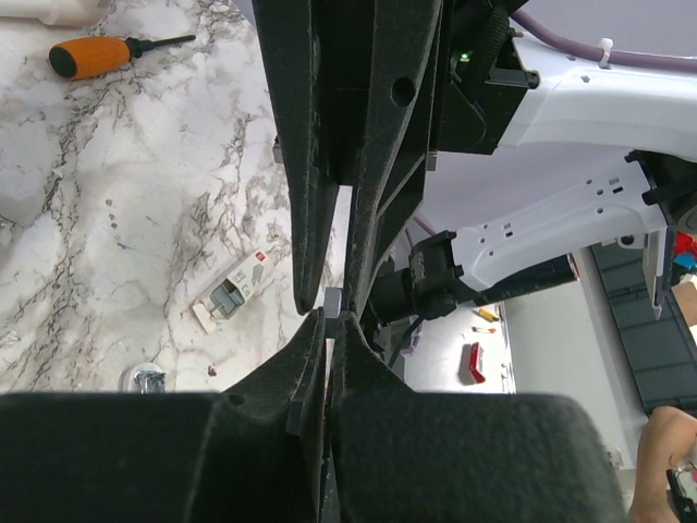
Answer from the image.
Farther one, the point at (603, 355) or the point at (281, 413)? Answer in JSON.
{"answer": "point at (603, 355)"}
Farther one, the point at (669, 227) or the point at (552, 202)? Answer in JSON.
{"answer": "point at (552, 202)"}
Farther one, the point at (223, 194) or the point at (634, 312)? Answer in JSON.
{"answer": "point at (634, 312)"}
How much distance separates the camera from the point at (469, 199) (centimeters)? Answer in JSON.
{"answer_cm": 80.4}
